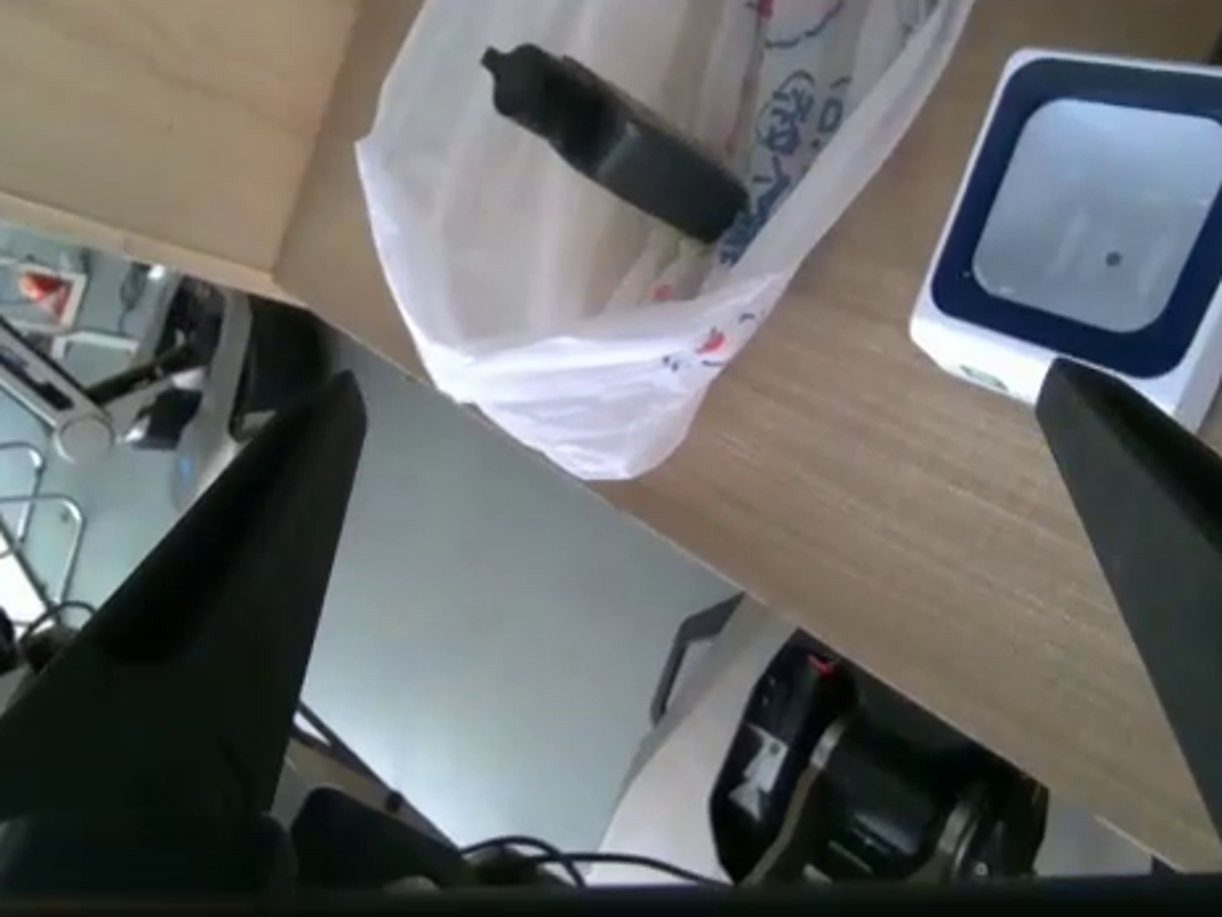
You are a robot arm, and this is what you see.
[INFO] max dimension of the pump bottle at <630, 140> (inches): 5.6
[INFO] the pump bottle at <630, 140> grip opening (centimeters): 3.7
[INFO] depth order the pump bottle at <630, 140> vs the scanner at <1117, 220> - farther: pump bottle
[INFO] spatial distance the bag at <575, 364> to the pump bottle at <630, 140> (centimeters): 10.2
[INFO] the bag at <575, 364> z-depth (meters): 0.348
